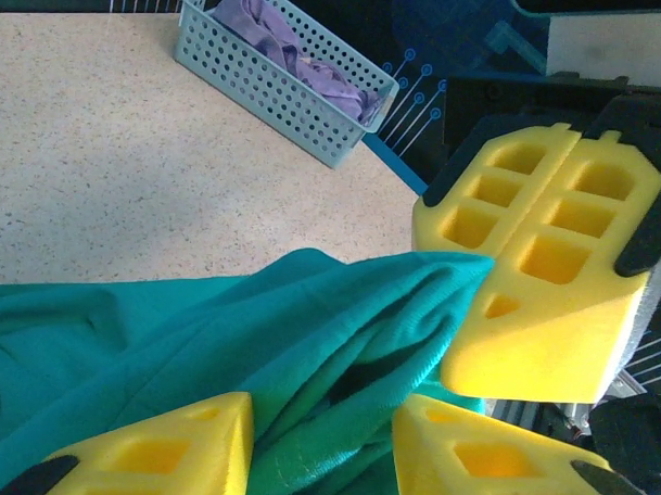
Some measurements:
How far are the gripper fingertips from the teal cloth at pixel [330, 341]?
Estimated at 0.7in.

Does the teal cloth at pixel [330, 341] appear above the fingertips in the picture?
Yes.

